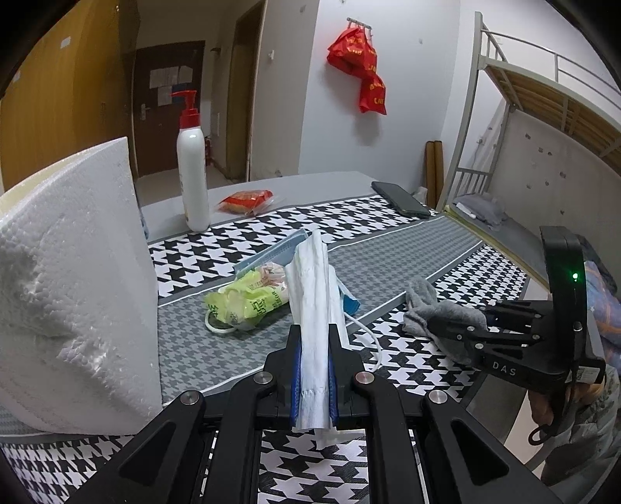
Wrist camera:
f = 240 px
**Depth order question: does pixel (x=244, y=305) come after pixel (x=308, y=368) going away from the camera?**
Yes.

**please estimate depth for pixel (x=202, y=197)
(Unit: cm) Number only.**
28.5

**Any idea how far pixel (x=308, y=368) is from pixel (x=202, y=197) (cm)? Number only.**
27.7

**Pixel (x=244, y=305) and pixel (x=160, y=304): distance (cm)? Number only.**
10.4

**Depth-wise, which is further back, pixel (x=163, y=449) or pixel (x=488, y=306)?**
pixel (x=488, y=306)

